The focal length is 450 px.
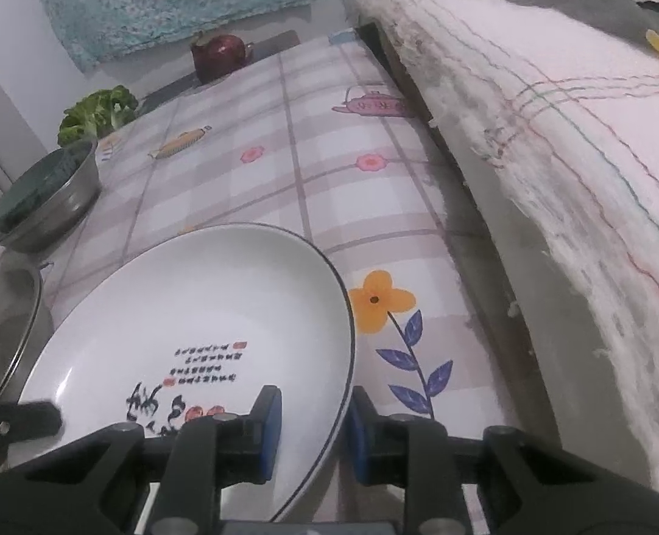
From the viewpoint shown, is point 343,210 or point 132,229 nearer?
point 343,210

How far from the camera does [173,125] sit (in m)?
0.50

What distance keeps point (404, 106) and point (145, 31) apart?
201.8 cm

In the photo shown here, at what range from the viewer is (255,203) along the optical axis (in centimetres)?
30.3

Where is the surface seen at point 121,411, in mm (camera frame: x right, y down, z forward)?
(-94, 65, 184)

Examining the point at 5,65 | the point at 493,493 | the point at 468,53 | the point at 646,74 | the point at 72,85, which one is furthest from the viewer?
the point at 72,85

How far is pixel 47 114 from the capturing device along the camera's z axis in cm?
168.2

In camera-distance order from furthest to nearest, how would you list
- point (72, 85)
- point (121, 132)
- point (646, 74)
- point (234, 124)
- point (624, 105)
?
1. point (72, 85)
2. point (121, 132)
3. point (234, 124)
4. point (646, 74)
5. point (624, 105)

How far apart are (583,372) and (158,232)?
11.75 inches

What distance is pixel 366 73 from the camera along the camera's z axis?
422 mm

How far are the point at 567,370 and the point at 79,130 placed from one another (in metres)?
0.86

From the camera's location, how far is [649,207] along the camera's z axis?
0.12 metres

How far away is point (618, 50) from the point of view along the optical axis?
0.22m

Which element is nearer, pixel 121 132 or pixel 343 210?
pixel 343 210

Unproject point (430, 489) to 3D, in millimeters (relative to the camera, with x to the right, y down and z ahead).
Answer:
(17, 36, 67)

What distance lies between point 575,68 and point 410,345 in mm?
169

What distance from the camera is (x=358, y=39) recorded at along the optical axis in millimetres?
509

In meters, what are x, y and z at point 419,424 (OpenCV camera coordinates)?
(0.020, 0.034, 0.094)

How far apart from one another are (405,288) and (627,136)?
0.12 meters

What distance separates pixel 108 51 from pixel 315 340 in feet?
7.58

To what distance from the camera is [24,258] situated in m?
0.41

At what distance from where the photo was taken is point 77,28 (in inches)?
70.21

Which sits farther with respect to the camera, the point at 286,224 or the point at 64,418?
the point at 286,224
